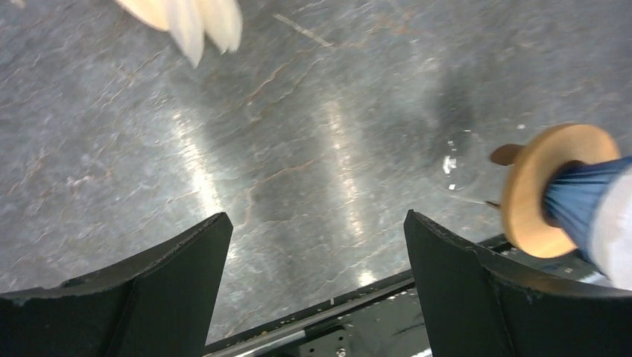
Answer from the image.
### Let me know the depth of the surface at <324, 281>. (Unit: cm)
About 40.1 cm.

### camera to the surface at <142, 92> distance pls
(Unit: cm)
Its depth is about 29.2 cm.

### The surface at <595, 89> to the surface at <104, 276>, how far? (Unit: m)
Around 0.589 m.

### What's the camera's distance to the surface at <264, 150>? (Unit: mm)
Looks like 337 mm.

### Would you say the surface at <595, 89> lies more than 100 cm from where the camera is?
No.

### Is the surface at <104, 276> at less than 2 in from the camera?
No.

